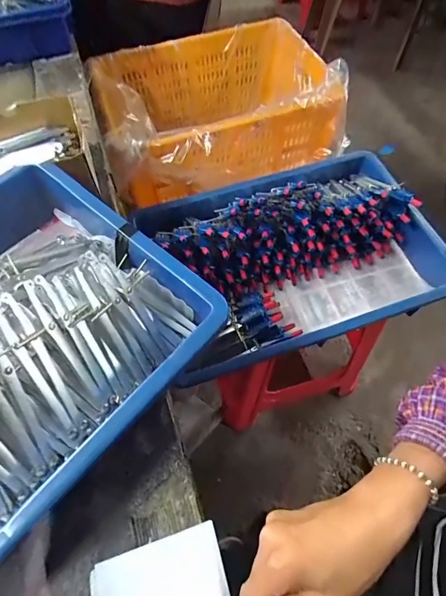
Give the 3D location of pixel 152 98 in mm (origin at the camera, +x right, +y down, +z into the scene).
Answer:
(-174, -492, 891)

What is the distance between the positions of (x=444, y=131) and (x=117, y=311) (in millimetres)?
1419

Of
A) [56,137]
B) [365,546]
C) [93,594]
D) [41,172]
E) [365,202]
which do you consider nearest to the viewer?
[365,546]

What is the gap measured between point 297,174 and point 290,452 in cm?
66.7

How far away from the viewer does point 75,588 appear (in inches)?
11.05

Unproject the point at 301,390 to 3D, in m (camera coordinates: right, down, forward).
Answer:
(0.178, 0.208, 0.817)

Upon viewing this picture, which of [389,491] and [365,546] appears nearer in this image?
[365,546]

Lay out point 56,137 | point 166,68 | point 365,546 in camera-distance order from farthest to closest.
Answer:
1. point 166,68
2. point 56,137
3. point 365,546

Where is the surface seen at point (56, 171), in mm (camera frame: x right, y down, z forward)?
(-175, -133, 380)

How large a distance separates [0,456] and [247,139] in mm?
673

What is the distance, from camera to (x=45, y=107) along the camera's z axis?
443mm

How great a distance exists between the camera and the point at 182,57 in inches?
32.70

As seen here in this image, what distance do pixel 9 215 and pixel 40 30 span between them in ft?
1.201

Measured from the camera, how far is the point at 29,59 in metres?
0.598

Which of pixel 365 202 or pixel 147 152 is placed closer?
pixel 365 202

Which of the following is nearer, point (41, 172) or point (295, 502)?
point (41, 172)

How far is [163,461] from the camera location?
31.7 centimetres

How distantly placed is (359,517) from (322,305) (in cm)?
34.1

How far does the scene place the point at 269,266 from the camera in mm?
542

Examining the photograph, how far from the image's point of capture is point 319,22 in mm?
1608

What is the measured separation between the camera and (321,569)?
239 mm

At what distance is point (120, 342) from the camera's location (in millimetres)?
300

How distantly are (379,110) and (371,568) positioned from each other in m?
1.309
